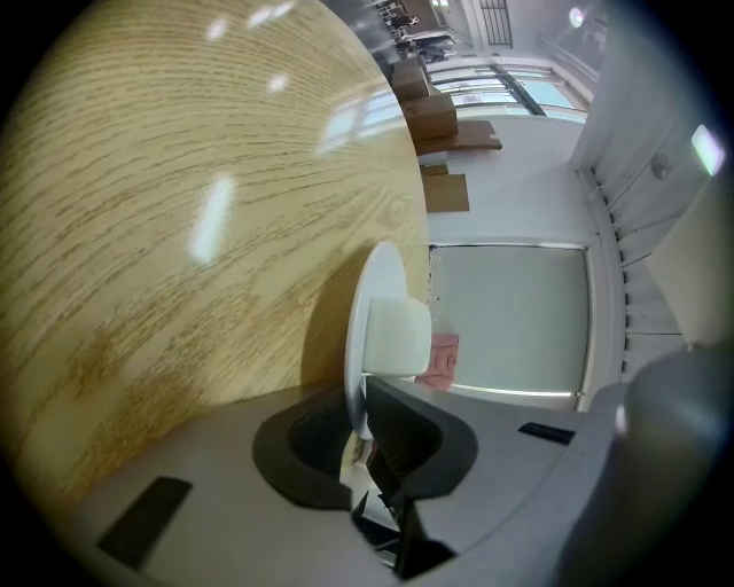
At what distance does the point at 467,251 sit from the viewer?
1.872 metres

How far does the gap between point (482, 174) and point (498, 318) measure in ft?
5.909

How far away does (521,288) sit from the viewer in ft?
5.076

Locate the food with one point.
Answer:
(399, 336)

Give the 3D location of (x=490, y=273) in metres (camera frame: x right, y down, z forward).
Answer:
(1.437, -0.241, 1.727)

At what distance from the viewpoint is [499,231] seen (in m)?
1.601

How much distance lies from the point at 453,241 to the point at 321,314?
2211mm

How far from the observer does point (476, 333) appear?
173.7cm

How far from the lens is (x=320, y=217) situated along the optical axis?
81 millimetres

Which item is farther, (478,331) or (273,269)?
(478,331)

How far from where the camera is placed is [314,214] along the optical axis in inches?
3.09

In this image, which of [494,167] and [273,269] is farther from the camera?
[494,167]

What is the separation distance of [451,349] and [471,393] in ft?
2.099

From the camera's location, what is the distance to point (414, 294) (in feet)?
0.932

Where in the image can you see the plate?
(382, 272)

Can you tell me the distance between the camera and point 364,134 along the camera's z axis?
10.8cm

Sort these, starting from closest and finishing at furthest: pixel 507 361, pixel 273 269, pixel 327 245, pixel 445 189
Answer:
1. pixel 273 269
2. pixel 327 245
3. pixel 507 361
4. pixel 445 189

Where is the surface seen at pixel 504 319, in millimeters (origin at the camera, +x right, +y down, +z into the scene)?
(1541, 275, 1608)

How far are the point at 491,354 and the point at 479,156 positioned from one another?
2557 mm
